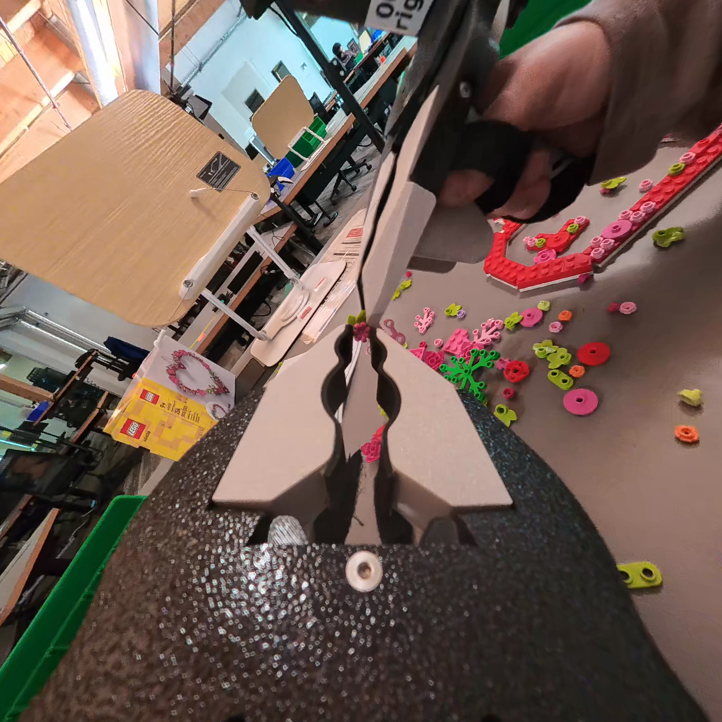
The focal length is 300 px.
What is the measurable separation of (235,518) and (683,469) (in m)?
0.18

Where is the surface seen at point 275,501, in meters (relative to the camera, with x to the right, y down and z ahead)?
(-0.018, 0.030, 0.064)

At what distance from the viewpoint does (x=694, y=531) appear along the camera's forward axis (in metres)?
0.12

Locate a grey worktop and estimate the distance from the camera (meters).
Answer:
(645, 488), 0.139 meters

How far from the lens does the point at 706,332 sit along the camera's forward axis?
0.507 feet

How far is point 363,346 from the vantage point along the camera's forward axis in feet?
1.17

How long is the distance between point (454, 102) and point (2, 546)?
5.38 m

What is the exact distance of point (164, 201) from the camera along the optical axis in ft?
1.45

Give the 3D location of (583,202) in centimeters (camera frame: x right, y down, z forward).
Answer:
(18.7, -13.3, 25.4)

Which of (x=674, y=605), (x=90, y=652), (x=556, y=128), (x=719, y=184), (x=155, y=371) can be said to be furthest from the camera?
(x=155, y=371)

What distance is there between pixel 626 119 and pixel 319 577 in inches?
8.45

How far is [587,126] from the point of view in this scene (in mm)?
146

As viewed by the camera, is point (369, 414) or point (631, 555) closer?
point (631, 555)

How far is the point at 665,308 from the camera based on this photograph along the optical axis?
172mm

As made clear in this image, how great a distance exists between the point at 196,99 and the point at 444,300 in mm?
1719

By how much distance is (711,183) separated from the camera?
193 millimetres

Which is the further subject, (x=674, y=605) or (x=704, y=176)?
(x=704, y=176)

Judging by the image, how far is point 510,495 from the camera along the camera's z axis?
2.58 inches
